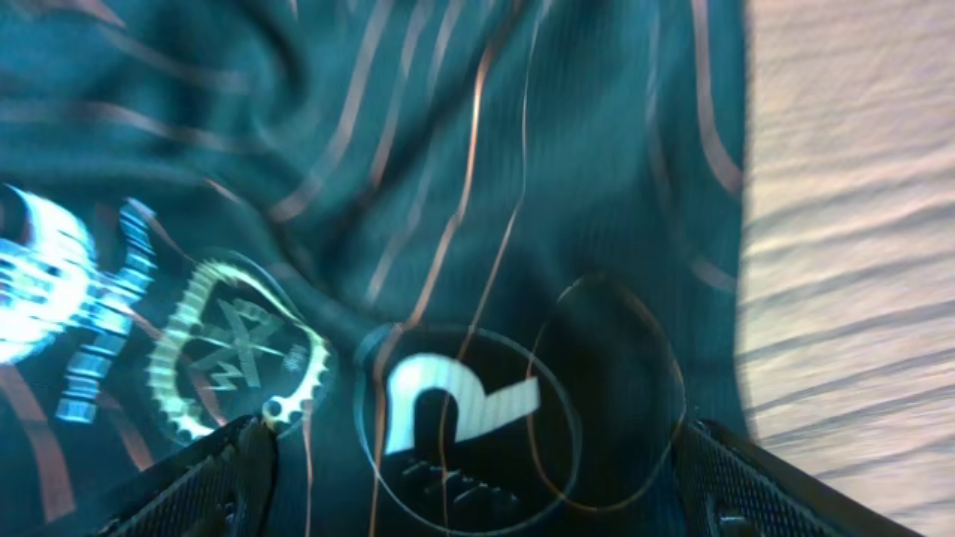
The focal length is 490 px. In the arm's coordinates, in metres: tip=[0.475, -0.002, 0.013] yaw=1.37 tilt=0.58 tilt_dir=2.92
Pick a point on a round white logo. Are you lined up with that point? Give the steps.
Round white logo: pixel (446, 418)
Going straight down, the gripper lands at: (471, 430)
Offset right in the image: about -0.006 m
Offset up in the image: about 0.003 m
Image right, in the arm's axes = (cos(yaw), sin(yaw)) = (cos(1.37), sin(1.37)) = (0.199, 0.980)
Image up, in the arm's axes = (-sin(yaw), cos(yaw)) = (-0.980, 0.199)
Move = offset right * image right + offset up * image up = -0.006 * (0.199, 0.980) + 0.003 * (-0.980, 0.199) = (-0.004, -0.005) m
New position = tip + move = (0.475, -0.002) + (-0.004, -0.005) = (0.471, -0.007) m
Length of the move = sqrt((-0.004)^2 + (-0.005)^2) = 0.006 m
Lined up (within 0.02 m)? 0.006 < 0.02, so yes
